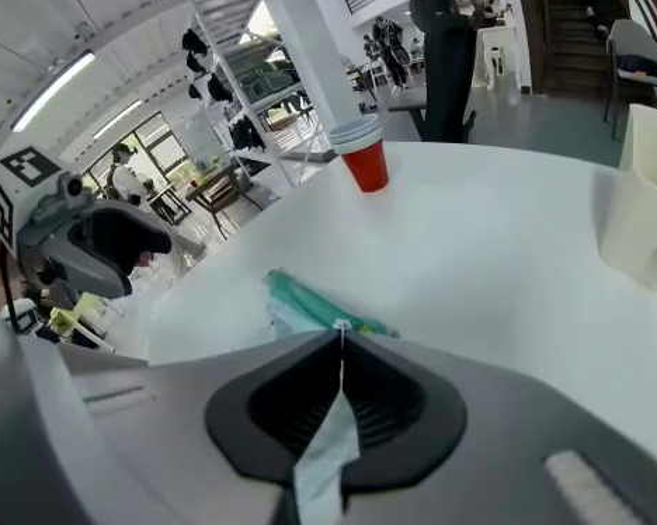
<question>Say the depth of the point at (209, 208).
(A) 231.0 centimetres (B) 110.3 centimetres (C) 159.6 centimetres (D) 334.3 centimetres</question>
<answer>A</answer>
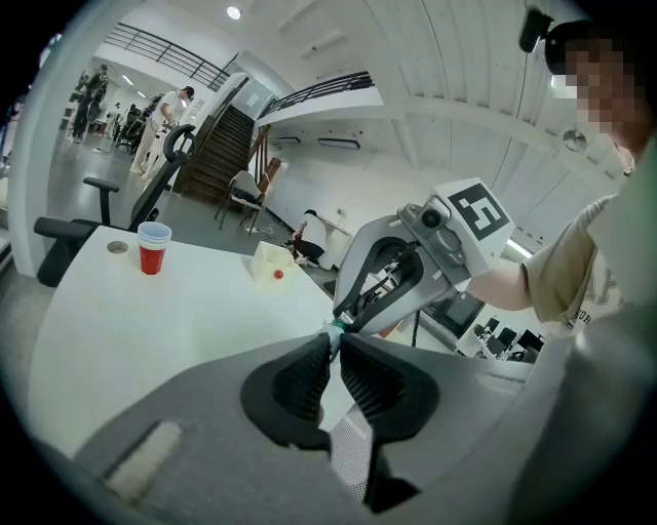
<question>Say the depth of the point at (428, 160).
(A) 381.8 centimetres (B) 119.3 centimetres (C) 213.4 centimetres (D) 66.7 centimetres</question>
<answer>C</answer>
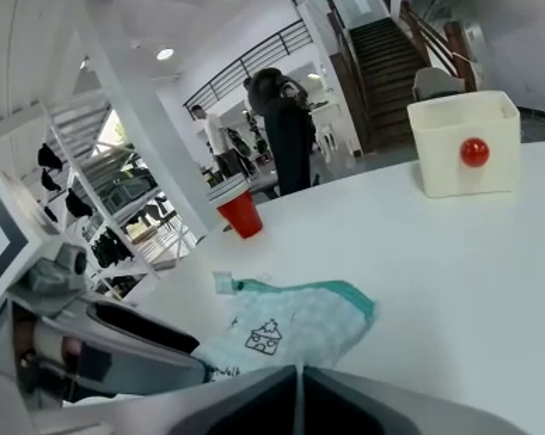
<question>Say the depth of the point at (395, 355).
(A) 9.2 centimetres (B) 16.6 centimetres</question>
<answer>A</answer>
